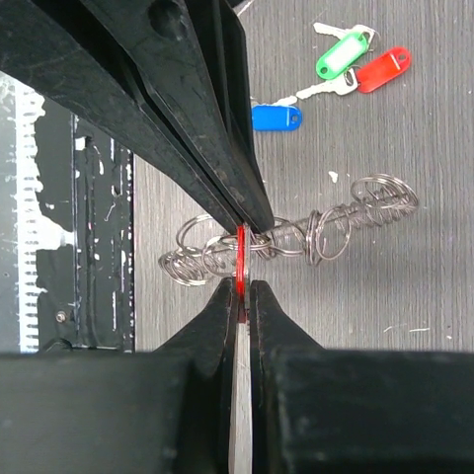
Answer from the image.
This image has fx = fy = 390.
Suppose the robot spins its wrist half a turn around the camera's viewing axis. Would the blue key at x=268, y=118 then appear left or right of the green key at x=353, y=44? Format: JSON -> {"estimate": "right"}
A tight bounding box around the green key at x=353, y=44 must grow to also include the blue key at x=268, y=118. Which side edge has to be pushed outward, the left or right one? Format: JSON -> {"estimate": "left"}
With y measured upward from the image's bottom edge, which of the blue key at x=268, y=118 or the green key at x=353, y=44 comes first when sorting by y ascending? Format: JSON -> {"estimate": "the blue key"}
